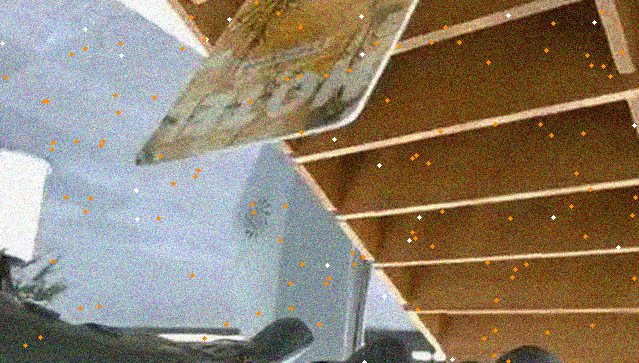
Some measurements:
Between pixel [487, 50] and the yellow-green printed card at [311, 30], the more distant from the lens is pixel [487, 50].
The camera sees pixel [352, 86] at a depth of 9.4 centimetres.
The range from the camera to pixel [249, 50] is 12.7 centimetres.
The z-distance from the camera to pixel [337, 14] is 11.5 centimetres.
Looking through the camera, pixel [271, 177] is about 146.7 centimetres away.
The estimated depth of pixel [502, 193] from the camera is 17.2 centimetres.
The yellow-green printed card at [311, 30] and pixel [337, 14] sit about 0.5 centimetres from each other.
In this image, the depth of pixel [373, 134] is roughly 17.8 centimetres.
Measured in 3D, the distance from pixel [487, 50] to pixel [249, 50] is 6.7 centimetres.
